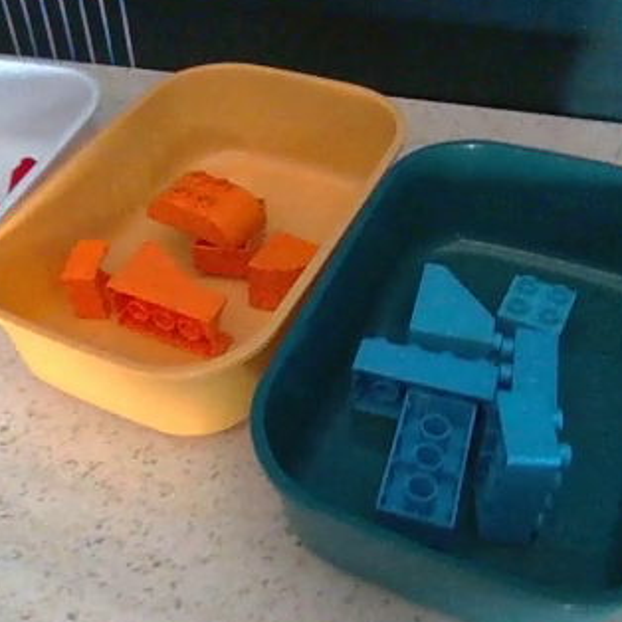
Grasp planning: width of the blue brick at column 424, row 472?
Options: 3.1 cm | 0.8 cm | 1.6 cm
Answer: 3.1 cm
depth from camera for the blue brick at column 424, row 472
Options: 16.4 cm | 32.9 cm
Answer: 32.9 cm
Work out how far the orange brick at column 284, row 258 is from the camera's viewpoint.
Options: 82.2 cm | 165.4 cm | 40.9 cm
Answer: 40.9 cm
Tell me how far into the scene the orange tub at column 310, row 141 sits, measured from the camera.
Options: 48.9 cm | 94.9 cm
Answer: 48.9 cm
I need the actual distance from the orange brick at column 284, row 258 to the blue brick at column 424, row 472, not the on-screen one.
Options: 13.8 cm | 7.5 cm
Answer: 13.8 cm
